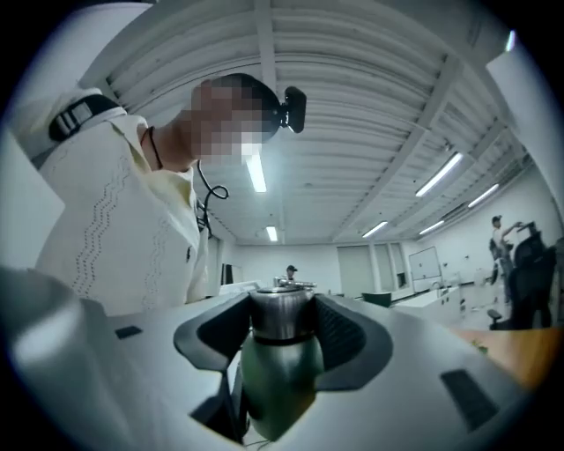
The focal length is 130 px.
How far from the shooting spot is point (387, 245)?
14.541 ft

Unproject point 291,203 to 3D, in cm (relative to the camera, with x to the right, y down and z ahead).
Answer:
(17.7, -51.4, 291.7)

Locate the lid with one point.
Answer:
(280, 316)

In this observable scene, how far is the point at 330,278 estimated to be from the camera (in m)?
4.39

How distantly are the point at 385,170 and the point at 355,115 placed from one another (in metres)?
1.23

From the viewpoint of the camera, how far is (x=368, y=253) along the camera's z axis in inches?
178.11

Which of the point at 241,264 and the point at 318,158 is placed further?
the point at 241,264

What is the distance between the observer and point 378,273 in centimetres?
409.8

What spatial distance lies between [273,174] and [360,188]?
174.5 centimetres

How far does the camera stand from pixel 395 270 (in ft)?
13.11

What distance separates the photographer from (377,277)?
4.06m

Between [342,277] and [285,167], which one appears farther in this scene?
[342,277]

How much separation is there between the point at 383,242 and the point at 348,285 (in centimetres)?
218.8

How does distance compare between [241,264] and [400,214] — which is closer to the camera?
[400,214]

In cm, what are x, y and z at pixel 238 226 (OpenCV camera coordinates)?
(-140.6, 1.8, 406.2)

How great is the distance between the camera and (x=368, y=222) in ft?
11.92

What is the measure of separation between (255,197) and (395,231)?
4682 millimetres

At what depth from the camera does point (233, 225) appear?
12.851 ft
